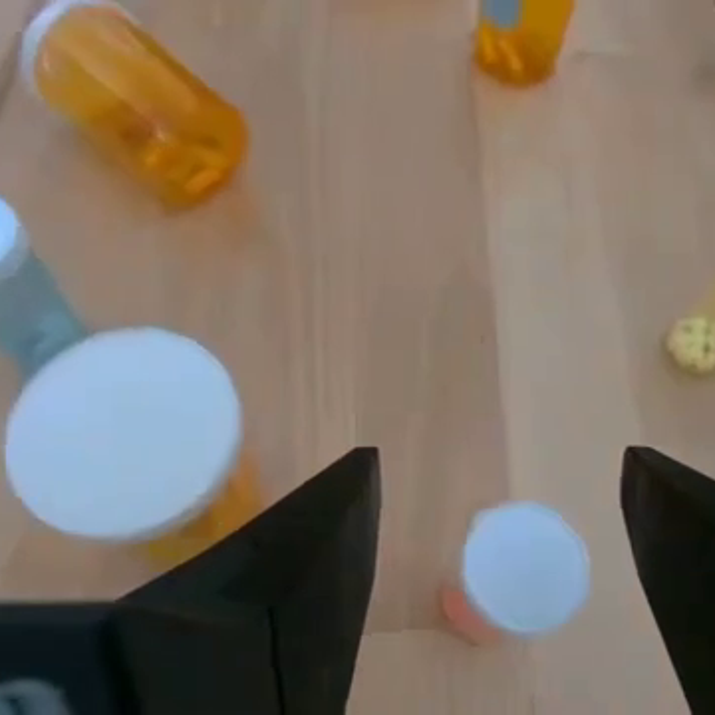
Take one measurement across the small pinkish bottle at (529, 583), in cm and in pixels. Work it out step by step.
Actual size ≈ 2.5 cm
Edges: (463, 553), (580, 607)
Size in pixels = √((580 − 463)² + (607 − 553)²) = 129 px
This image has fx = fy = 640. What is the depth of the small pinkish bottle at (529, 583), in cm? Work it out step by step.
Distance from the camera = focal length × actual size ÷ size in pixels = 640 × 2.5 ÷ 129 = 12.4 cm
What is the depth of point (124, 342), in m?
0.136
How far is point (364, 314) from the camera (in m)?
0.222
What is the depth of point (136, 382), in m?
0.132
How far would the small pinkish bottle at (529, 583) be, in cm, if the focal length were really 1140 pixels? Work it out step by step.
Distance from the camera = focal length × actual size ÷ size in pixels = 1140 × 2.5 ÷ 129 = 22.1 cm
